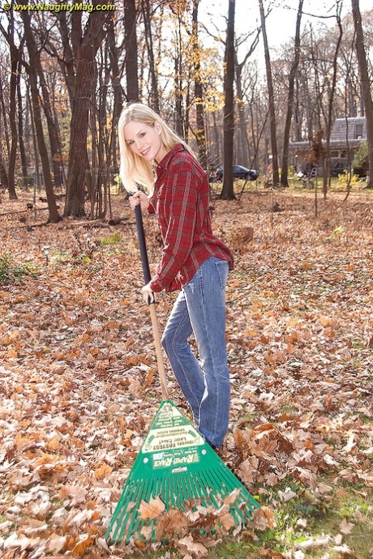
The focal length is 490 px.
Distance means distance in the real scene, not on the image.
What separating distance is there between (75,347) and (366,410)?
3204mm

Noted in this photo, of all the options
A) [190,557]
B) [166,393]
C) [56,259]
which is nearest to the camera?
[190,557]

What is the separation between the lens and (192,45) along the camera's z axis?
18719 mm

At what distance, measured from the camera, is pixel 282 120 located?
49.8 meters

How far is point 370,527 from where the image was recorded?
267cm

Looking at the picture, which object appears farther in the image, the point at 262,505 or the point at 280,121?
the point at 280,121

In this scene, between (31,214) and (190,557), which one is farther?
(31,214)

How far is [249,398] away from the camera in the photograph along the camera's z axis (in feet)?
14.1

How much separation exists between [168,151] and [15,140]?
67.7 ft

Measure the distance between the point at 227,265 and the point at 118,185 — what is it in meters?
25.1

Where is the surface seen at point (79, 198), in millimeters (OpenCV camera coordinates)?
(-3323, -2515, 15250)

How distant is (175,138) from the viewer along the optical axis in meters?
2.84

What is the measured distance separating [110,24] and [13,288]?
10655 mm

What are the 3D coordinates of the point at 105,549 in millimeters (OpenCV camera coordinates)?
(-426, 1414, 2559)

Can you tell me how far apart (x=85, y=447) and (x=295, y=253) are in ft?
22.8

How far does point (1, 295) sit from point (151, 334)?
268 cm

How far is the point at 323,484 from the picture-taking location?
3.07m

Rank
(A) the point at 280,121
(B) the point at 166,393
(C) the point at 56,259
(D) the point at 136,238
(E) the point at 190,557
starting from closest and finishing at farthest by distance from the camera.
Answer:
(E) the point at 190,557
(B) the point at 166,393
(C) the point at 56,259
(D) the point at 136,238
(A) the point at 280,121

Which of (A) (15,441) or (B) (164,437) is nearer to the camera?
(B) (164,437)

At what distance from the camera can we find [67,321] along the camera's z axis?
6426 mm

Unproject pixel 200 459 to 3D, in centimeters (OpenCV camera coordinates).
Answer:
(8, 101, 275)

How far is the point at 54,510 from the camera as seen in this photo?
2875 millimetres

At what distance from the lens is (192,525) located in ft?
8.76
